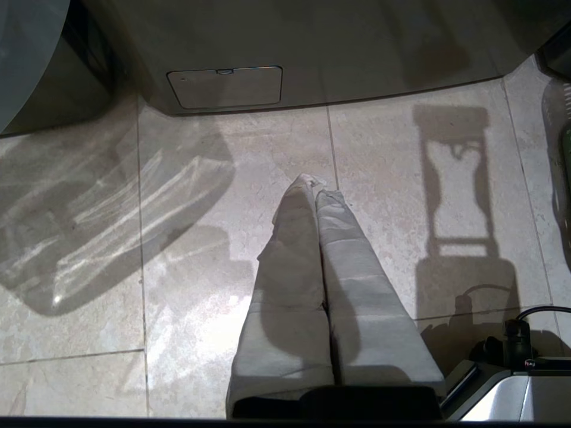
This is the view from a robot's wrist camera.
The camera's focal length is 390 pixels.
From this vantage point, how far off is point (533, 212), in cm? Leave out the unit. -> 66
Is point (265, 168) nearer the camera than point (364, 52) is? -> no
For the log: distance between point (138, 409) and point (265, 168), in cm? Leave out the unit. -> 43
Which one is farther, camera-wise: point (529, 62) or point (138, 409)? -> point (529, 62)
